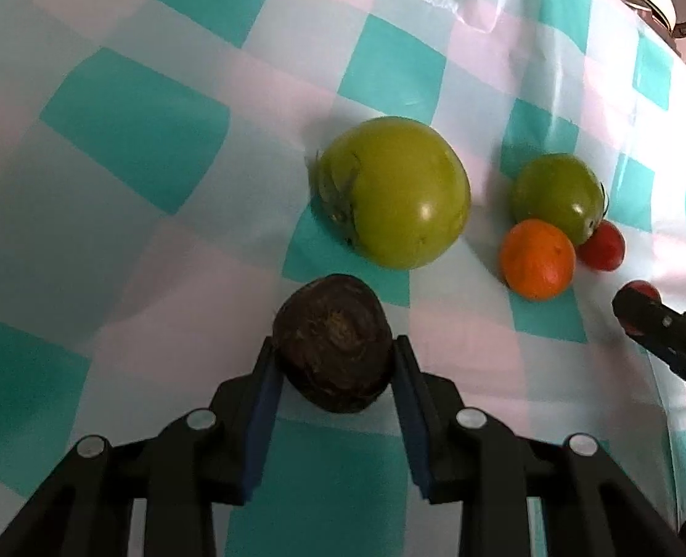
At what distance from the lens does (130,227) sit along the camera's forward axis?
0.102 metres

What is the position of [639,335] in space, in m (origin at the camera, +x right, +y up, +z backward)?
(0.165, -0.035, -0.162)

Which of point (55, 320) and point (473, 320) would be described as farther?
point (473, 320)

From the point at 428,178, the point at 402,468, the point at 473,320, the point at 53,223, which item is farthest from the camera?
the point at 473,320

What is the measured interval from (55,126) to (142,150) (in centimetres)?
3.0

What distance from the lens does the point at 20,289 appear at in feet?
0.253

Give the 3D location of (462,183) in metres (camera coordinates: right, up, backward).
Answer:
(0.050, 0.039, -0.149)

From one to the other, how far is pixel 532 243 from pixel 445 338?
0.064 metres

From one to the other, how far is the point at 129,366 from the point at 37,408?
1.47 inches

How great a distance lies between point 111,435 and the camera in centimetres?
9.6

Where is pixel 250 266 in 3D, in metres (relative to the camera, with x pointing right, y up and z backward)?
(-0.037, 0.005, -0.148)

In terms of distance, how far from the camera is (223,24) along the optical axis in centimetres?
15.6

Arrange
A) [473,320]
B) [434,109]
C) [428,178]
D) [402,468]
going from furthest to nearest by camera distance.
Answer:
[434,109] → [473,320] → [428,178] → [402,468]

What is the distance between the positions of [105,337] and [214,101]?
0.312 feet

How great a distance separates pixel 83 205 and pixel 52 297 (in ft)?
0.097

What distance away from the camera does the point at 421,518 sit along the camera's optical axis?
0.108 meters

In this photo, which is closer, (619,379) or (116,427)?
(116,427)

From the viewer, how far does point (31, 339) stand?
8.5 centimetres

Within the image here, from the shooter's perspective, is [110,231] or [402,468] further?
[402,468]

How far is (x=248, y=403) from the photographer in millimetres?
82

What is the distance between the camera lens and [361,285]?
0.117m

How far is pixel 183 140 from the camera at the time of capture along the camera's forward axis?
0.358 feet

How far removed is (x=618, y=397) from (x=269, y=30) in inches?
10.94
